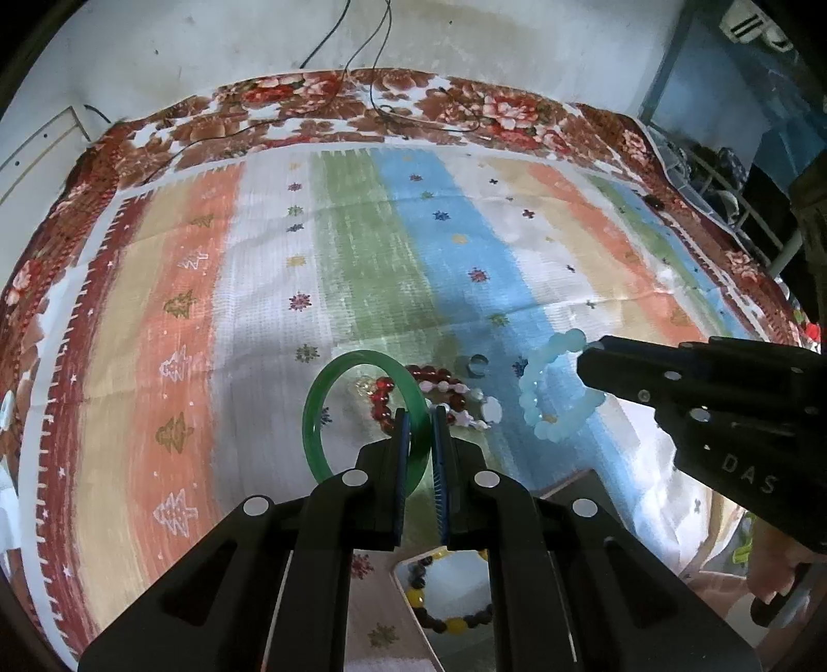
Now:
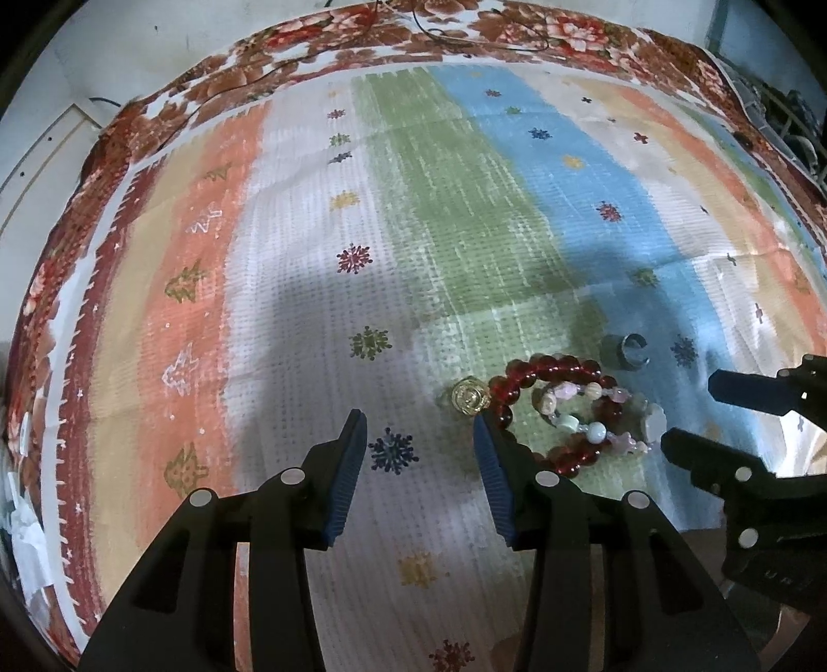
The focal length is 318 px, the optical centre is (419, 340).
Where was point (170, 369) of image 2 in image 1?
[166, 363]
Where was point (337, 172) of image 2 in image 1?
[293, 238]
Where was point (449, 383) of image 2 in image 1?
[353, 379]
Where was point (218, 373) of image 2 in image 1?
[206, 367]
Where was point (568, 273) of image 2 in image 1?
[437, 317]
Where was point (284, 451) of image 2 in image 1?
[251, 418]
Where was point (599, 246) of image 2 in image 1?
[464, 299]
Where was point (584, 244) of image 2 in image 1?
[453, 298]
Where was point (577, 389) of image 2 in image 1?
[433, 386]
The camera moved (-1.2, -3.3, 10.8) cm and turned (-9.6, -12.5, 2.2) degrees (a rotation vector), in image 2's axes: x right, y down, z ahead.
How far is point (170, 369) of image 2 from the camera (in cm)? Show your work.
In image 1: (166, 363)
Lens distortion: too large to triangulate
Estimated depth ≈ 16.5 cm
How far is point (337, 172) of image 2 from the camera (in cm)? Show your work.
In image 1: (293, 238)
Lens distortion: too large to triangulate
Estimated depth ≈ 22.8 cm
